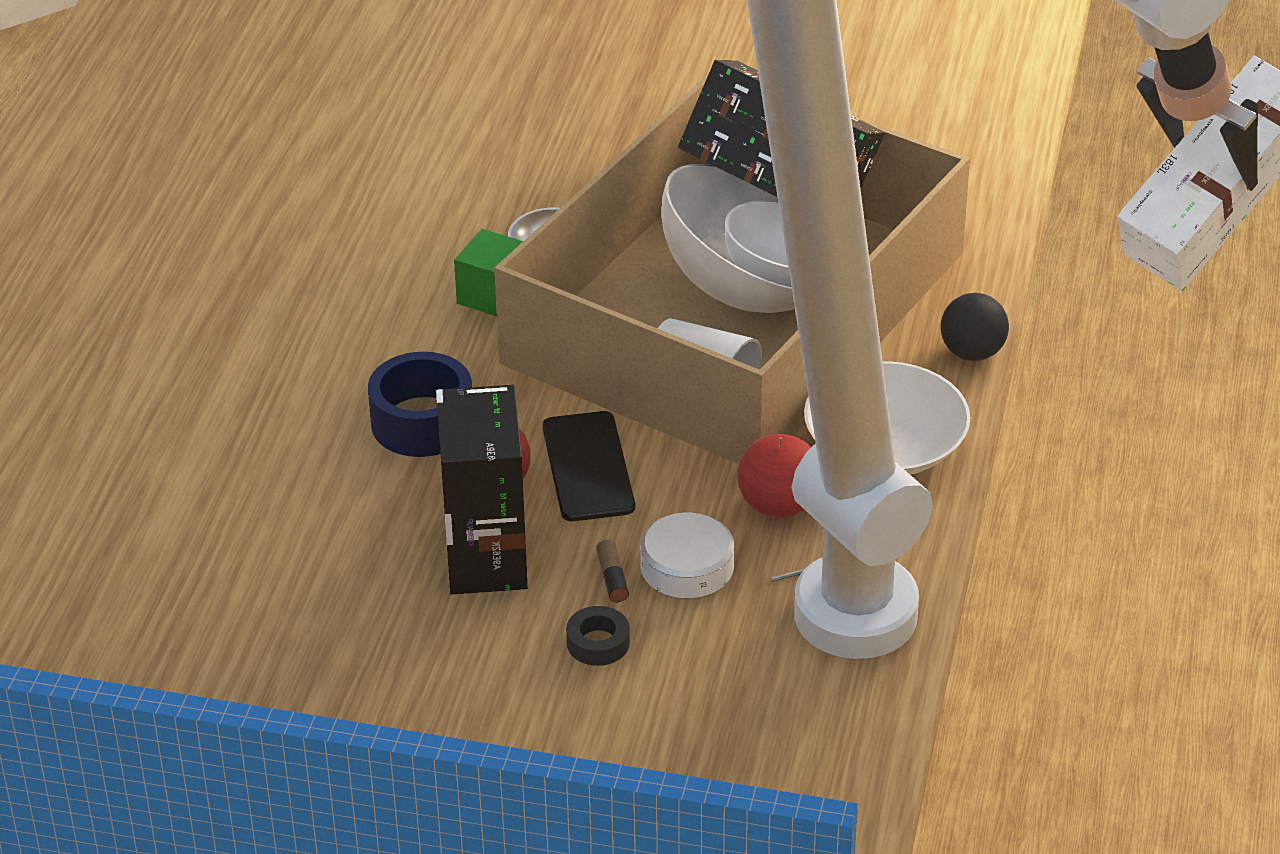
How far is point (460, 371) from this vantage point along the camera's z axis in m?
2.926

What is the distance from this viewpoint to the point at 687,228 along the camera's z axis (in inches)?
116.19

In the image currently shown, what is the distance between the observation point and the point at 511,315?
9.700ft

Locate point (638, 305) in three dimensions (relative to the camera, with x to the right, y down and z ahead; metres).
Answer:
(-0.002, -0.122, 3.071)

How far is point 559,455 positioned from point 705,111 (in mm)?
400

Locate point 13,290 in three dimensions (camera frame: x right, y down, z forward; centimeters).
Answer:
(-63.6, -13.9, 310.4)

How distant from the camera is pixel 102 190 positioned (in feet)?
10.599

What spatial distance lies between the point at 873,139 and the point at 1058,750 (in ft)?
3.596

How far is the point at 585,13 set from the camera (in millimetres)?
3476

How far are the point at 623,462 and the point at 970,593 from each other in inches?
49.02

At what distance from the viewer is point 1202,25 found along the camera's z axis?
2436mm

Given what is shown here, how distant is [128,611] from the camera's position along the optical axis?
2752 millimetres

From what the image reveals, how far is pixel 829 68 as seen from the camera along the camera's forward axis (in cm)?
226.2

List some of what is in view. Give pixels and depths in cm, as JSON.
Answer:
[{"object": "can", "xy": [687, 555], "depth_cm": 274.9}, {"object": "box", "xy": [482, 489], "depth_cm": 268.3}]

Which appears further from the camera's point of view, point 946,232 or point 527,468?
point 946,232

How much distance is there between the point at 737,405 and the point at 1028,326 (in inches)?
65.93

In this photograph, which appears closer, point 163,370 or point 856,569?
point 856,569

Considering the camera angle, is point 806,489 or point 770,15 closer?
point 770,15
